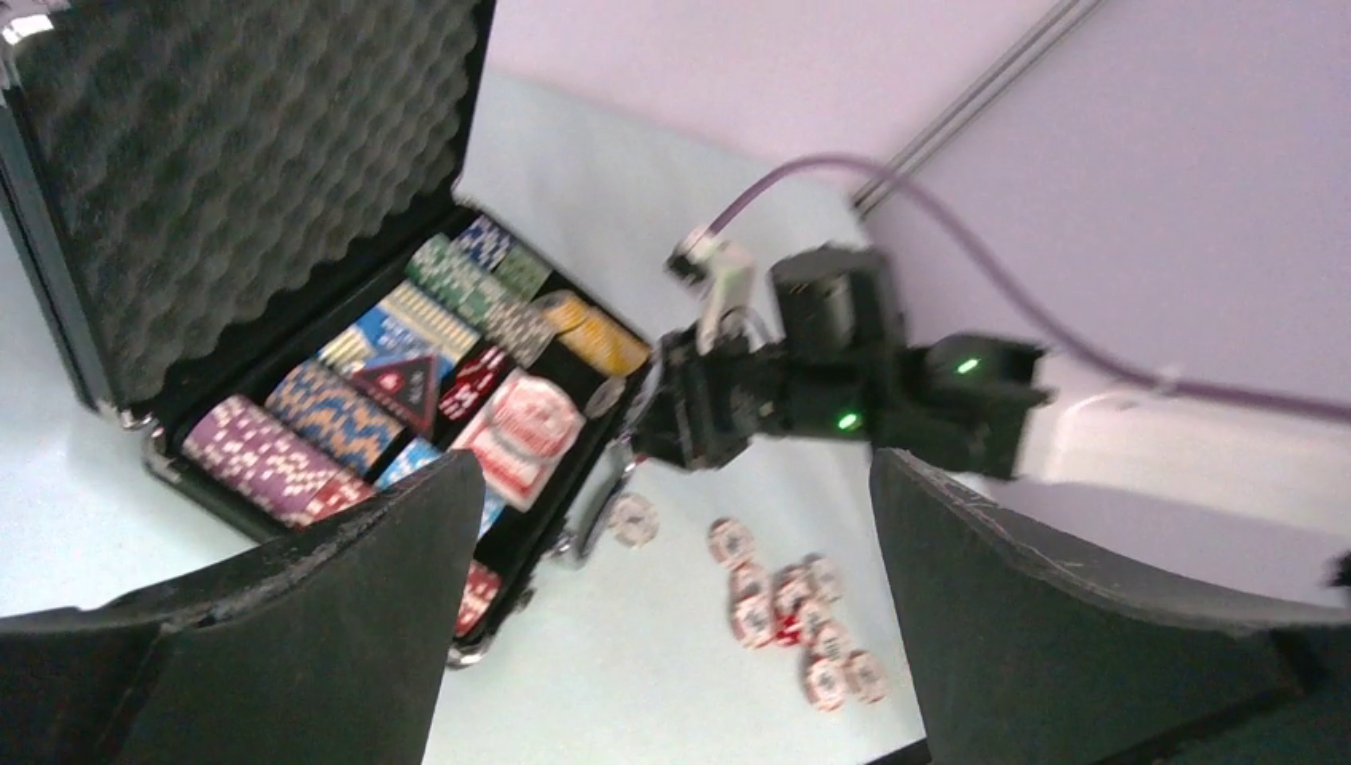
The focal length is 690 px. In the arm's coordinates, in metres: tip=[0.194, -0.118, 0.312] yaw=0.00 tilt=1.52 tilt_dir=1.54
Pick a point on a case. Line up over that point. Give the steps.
Case: at (236, 134)
Spot straight below the gripper: (361, 706)
Gap right in the picture: about -0.140 m
Gap up in the picture: about 0.201 m
Picture right, in the arm's axes = (cos(yaw), sin(yaw)) = (cos(0.00), sin(0.00)) = (1.000, 0.000)
Picture up, in the arm's axes = (-sin(yaw), cos(yaw)) = (0.000, 1.000)
Move = gap right * picture right + gap up * picture up = -0.140 * (1.000, 0.000) + 0.201 * (0.000, 1.000) = (-0.140, 0.201) m
Goal = tip + move = (0.194, -0.118) + (-0.140, 0.201) = (0.054, 0.083) m
Distance to move = sqrt((-0.140)^2 + 0.201^2) = 0.245 m
Already lined up (within 0.02 m)? 0.245 >= 0.02, so no
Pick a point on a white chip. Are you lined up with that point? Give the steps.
White chip: at (634, 525)
Spot straight below the gripper: (361, 706)
Gap right in the picture: about 0.163 m
Gap up in the picture: about 0.144 m
Picture right, in the arm's axes = (cos(yaw), sin(yaw)) = (cos(0.00), sin(0.00)) = (1.000, 0.000)
Picture up, in the arm's axes = (-sin(yaw), cos(yaw)) = (0.000, 1.000)
Move = gap right * picture right + gap up * picture up = 0.163 * (1.000, 0.000) + 0.144 * (0.000, 1.000) = (0.163, 0.144) m
Goal = tip + move = (0.194, -0.118) + (0.163, 0.144) = (0.357, 0.026) m
Distance to move = sqrt(0.163^2 + 0.144^2) = 0.217 m
Lined up (within 0.02 m)? 0.217 >= 0.02, so no
